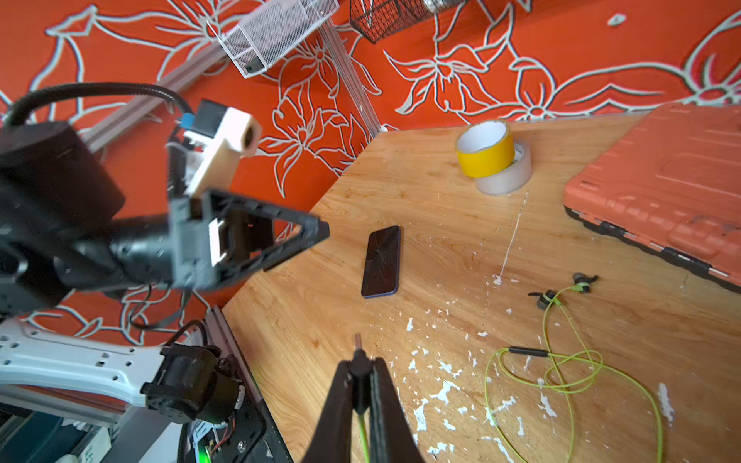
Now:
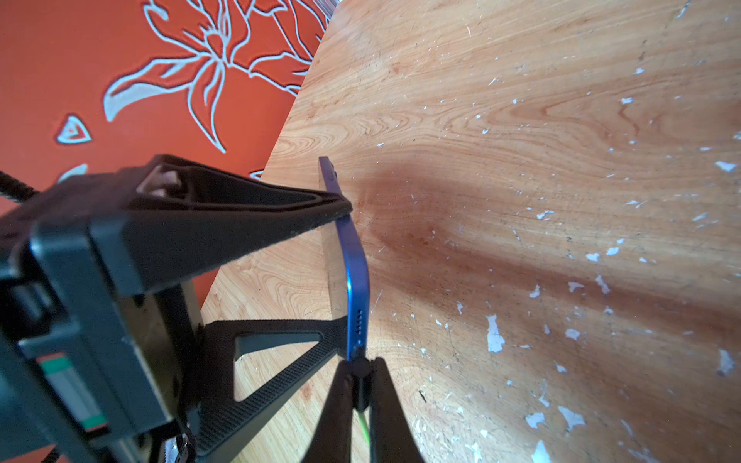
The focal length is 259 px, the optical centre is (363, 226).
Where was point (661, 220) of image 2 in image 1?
[467, 294]
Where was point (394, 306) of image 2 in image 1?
[372, 310]
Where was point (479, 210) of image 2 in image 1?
[418, 277]
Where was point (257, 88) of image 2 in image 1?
[316, 165]
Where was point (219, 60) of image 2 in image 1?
[300, 145]
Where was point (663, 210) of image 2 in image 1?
[469, 292]
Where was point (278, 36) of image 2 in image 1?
[338, 139]
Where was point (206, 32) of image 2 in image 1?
[299, 129]
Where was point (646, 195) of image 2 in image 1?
[467, 286]
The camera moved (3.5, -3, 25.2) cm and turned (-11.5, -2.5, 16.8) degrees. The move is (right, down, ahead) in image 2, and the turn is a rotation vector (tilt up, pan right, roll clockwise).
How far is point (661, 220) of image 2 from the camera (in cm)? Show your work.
Match in image 1: (467, 294)
Lens distortion: small
With the camera's turn undone = (467, 294) rotated by (11.5, 2.5, -16.8) degrees = (486, 208)
Shift in x = 486 - 661 = -175 px
Pixels from centre = 486 - 363 = 123 px
Depth = (focal length · move right - pixels from centre · move ahead) / shift = (259 · 3.5 - 123 · 25.2) / (-175) = (906.5 - 3099.6) / (-175) = -2193.1 / (-175) = 12.5 cm
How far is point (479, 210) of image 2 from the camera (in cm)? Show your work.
Match in image 1: (418, 277)
Lens distortion: small
With the camera's turn undone = (418, 277) rotated by (11.5, 2.5, -16.8) degrees = (434, 206)
Shift in x = 434 - 479 = -45 px
Pixels from centre = 434 - 363 = 71 px
Depth = (focal length · move right - pixels from centre · move ahead) / shift = (259 · 3.5 - 71 · 25.2) / (-45) = (906.5 - 1789.2) / (-45) = -882.7 / (-45) = 19.6 cm
